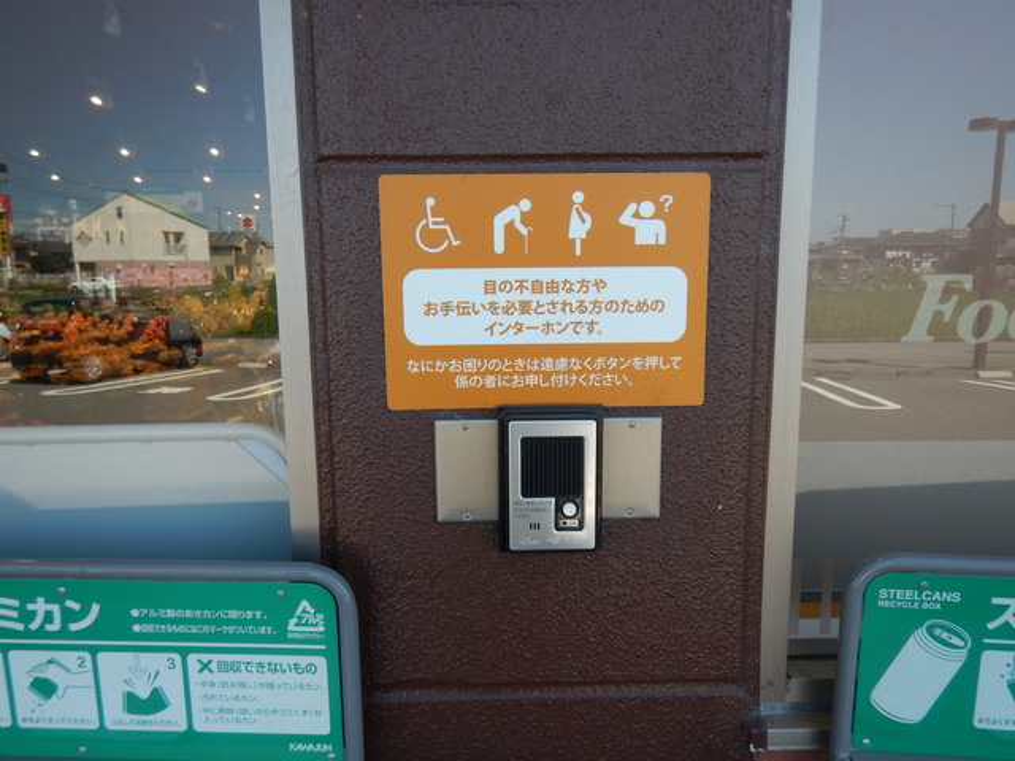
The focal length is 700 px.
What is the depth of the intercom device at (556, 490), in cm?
66.3
